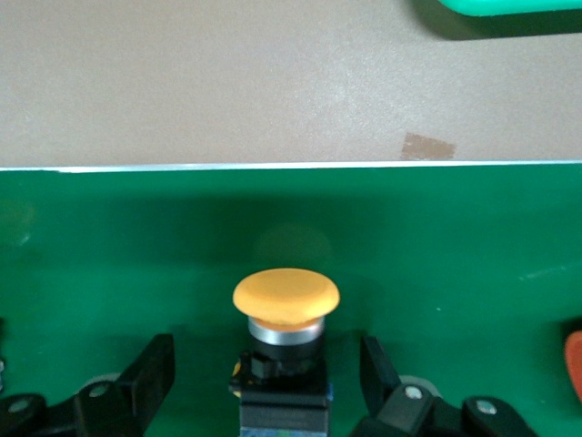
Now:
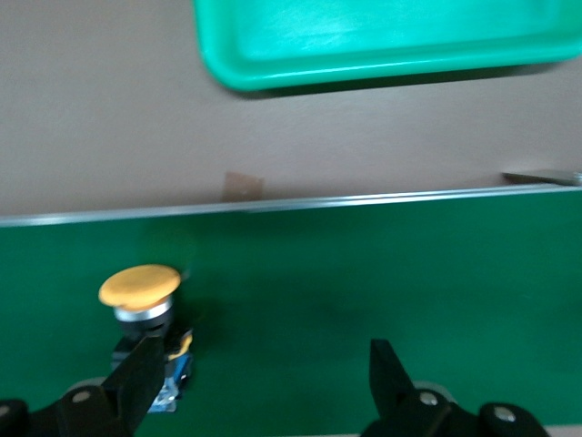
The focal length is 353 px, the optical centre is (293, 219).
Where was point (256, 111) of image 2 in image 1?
[461, 55]
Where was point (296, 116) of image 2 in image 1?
[513, 64]
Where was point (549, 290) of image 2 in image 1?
out of view
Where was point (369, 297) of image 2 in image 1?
out of view
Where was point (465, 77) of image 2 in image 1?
out of view
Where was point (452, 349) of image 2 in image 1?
out of view
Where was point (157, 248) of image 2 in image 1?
[376, 213]
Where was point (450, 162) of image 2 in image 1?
out of view
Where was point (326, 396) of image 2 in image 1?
out of view
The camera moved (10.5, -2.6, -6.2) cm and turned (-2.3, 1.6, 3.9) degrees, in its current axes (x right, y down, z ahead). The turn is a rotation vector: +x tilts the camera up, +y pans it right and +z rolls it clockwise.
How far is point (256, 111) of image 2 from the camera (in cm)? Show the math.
Same point in image 1: (461, 55)
Lens distortion: small
Without the rotation = (461, 55) rotated by (2.3, -1.6, -3.9) degrees = (440, 29)
Shift in x = 440 - 256 = 184 px
Pixels from centre = 440 - 293 = 147 px
Depth = (focal length × move right - pixels from centre × move ahead) / shift = (353 × 10.5 - 147 × (-6.2)) / 184 = (3706.5 - (-911.4)) / 184 = 4617.9 / 184 = 25.1 cm
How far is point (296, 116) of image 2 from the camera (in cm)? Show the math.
Same point in image 1: (513, 64)
Lens distortion: small
Without the rotation = (513, 64) rotated by (2.3, -1.6, -3.9) degrees = (492, 35)
Shift in x = 492 - 296 = 196 px
Pixels from centre = 492 - 293 = 199 px
Depth = (focal length × move right - pixels from centre × move ahead) / shift = (353 × 10.5 - 199 × (-6.2)) / 196 = (3706.5 - (-1233.8)) / 196 = 4940.3 / 196 = 25.2 cm
